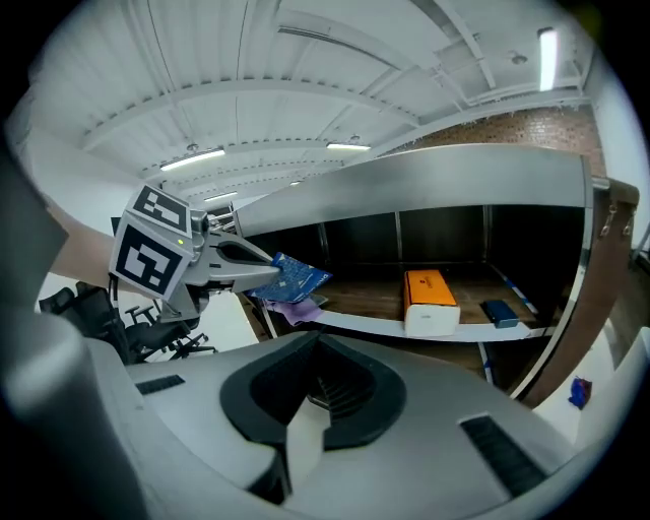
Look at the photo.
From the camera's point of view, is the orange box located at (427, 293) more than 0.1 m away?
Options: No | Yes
Yes
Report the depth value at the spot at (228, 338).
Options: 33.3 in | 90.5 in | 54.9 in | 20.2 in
54.9 in
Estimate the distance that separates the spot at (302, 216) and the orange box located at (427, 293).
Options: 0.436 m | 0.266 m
0.266 m
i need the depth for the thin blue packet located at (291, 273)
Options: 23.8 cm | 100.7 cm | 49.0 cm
23.8 cm
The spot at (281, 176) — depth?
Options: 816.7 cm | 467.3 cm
467.3 cm
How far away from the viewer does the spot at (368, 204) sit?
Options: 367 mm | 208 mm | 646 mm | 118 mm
208 mm
